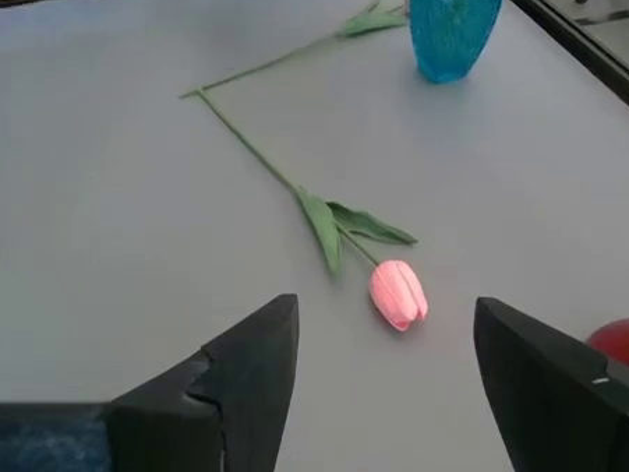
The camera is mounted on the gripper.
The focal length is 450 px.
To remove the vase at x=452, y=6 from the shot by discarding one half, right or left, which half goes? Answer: right
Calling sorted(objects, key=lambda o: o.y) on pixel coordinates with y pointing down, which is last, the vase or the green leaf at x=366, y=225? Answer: the green leaf
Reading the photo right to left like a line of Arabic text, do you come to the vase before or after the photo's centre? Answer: before
